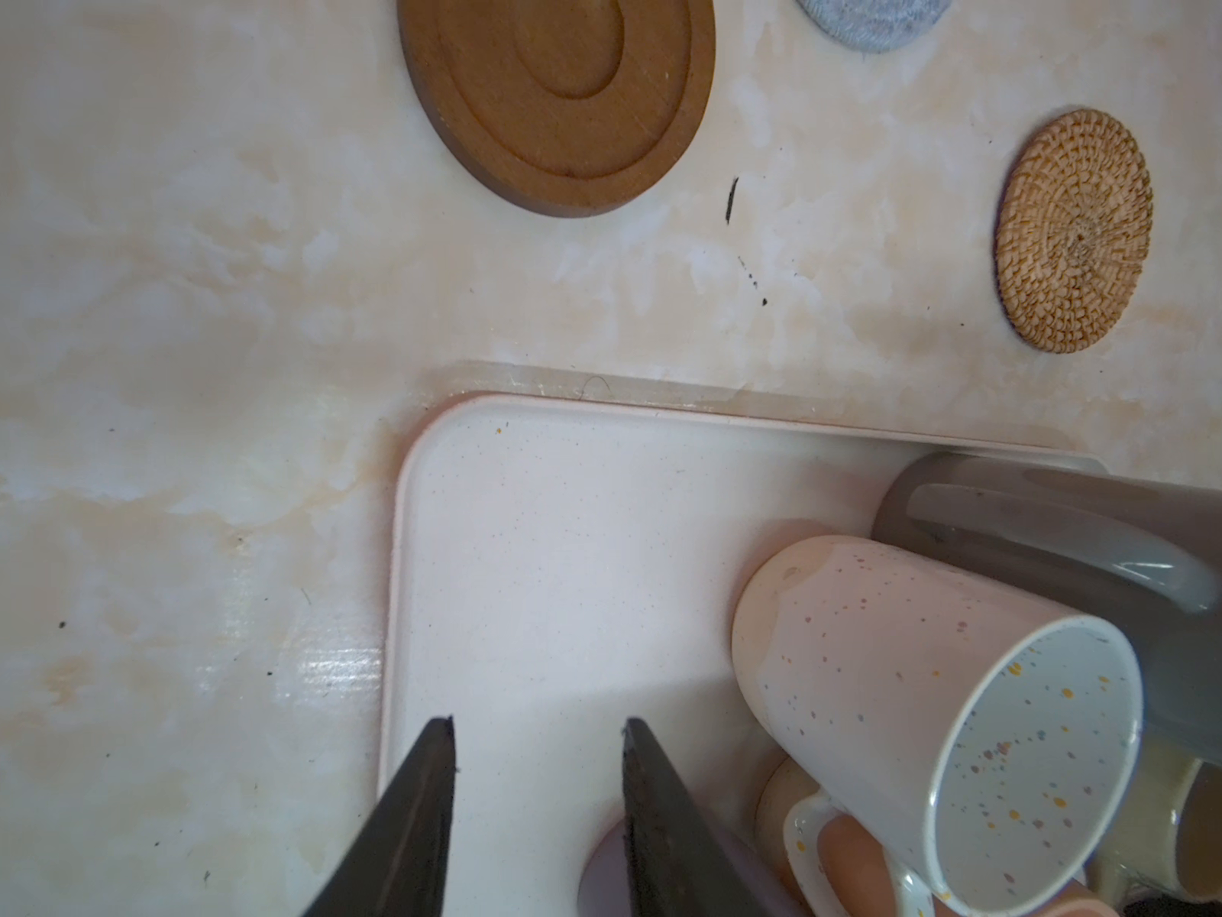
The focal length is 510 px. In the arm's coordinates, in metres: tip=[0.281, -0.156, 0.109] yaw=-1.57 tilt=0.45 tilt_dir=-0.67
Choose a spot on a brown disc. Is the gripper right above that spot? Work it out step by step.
Brown disc: pixel (565, 90)
Spot straight below the gripper: (454, 566)
Gap right in the picture ≈ 0.040 m
Gap up in the picture ≈ 0.155 m
Picture right, in the arm's axes = (cos(yaw), sin(yaw)) = (cos(-1.57), sin(-1.57)) = (0.001, -1.000)
Picture up, in the arm's axes = (-sin(yaw), cos(yaw)) = (1.000, 0.001)
Move = gap right × picture right + gap up × picture up = 0.040 × (0.001, -1.000) + 0.155 × (1.000, 0.001) = (0.155, -0.040) m
Goal = tip + move = (0.281, -0.156) + (0.155, -0.040) = (0.436, -0.196) m
Length of the move = √(0.155² + (-0.040)²) = 0.160 m
Lined up (within 0.02 m)? 0.160 ≥ 0.02, so no
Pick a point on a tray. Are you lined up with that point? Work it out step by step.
Tray: pixel (590, 526)
Spot straight below the gripper: (454, 566)
Gap right in the picture ≈ 0.053 m
Gap up in the picture ≈ 0.010 m
Picture right, in the arm's axes = (cos(yaw), sin(yaw)) = (cos(-1.57), sin(-1.57)) = (0.001, -1.000)
Picture up, in the arm's axes = (-sin(yaw), cos(yaw)) = (1.000, 0.001)
Move = gap right × picture right + gap up × picture up = 0.053 × (0.001, -1.000) + 0.010 × (1.000, 0.001) = (0.010, -0.053) m
Goal = tip + move = (0.281, -0.156) + (0.010, -0.053) = (0.291, -0.209) m
Length of the move = √(0.010² + (-0.053)²) = 0.054 m
Lined up (within 0.02 m)? 0.054 ≥ 0.02, so no
